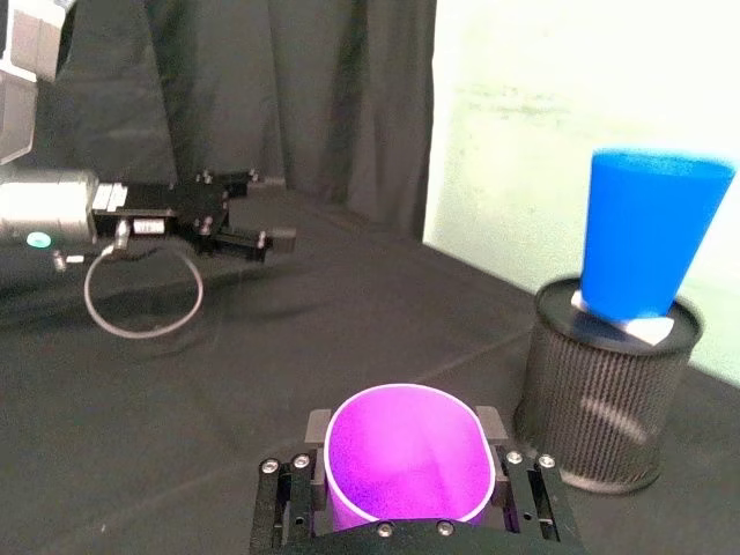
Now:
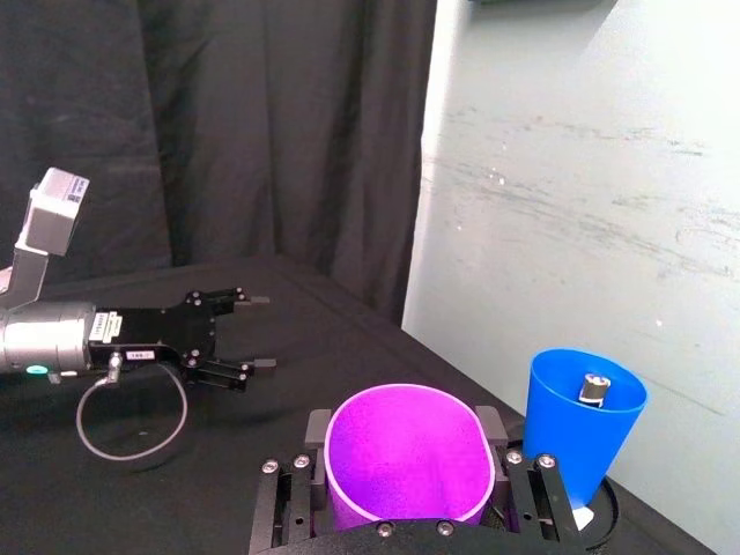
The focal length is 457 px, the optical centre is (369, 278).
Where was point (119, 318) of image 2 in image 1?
[124, 189]
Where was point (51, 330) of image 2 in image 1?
[50, 193]
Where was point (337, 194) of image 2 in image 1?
[346, 126]
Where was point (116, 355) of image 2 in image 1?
[122, 224]
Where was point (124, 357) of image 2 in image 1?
[131, 229]
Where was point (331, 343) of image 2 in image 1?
[350, 256]
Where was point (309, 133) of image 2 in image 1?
[315, 58]
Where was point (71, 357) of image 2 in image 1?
[74, 229]
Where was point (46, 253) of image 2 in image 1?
[35, 78]
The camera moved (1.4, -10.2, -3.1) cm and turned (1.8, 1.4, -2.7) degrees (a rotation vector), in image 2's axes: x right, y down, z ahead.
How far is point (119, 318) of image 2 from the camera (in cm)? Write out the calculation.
Match in image 1: (124, 189)
Lens distortion: small
Without the rotation = (124, 189) rotated by (-1.8, -1.4, 2.7) degrees = (115, 191)
Disparity in y = 191 - 318 = -127 px
Pixels from centre = 191 - 278 = -87 px
Depth = (focal length * move down - pixels from centre * move ahead) / disparity = (457 * (-10.2) - (-87) * (-3.1)) / (-127) = (-4661.4 - 269.7) / (-127) = -4931.1 / (-127) = 38.8 cm
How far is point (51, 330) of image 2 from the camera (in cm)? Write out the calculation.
Match in image 1: (50, 193)
Lens distortion: small
Without the rotation = (50, 193) rotated by (-1.8, -1.4, 2.7) degrees = (39, 191)
Disparity in y = 191 - 330 = -139 px
Pixels from centre = 191 - 278 = -87 px
Depth = (focal length * move down - pixels from centre * move ahead) / disparity = (457 * (-10.2) - (-87) * (-3.1)) / (-139) = (-4661.4 - 269.7) / (-139) = -4931.1 / (-139) = 35.5 cm
